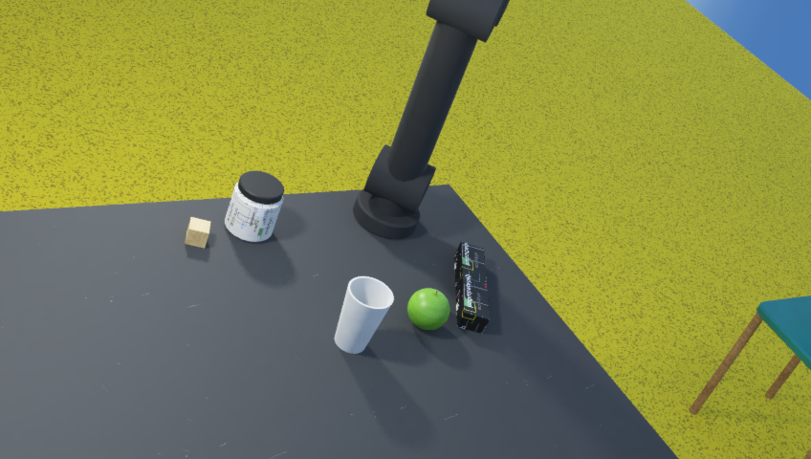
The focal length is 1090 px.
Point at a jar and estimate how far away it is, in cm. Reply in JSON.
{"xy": [254, 207], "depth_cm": 180.9}
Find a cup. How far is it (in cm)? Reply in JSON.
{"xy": [361, 313], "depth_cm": 166.4}
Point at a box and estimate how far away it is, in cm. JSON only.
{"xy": [471, 288], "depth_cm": 191.0}
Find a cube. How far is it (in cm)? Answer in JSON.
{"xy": [197, 232], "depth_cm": 178.4}
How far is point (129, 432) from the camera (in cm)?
145.1
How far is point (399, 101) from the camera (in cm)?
448.2
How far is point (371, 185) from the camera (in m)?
1.969
